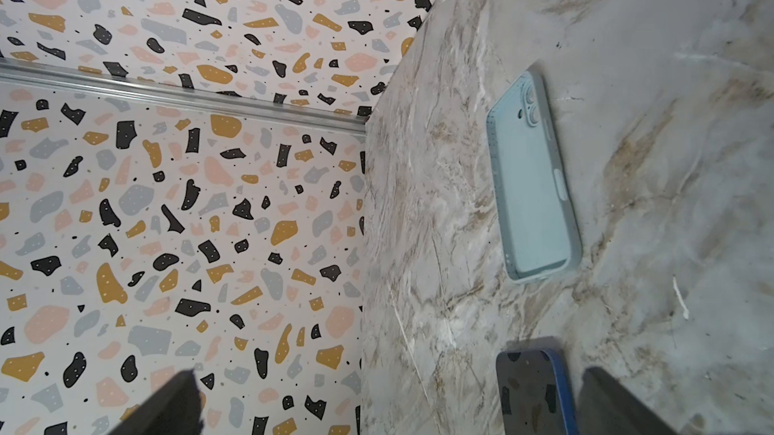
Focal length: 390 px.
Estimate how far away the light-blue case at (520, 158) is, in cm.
31.1
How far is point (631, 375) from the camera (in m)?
0.209
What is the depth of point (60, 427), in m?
0.618
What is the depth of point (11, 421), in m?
0.603
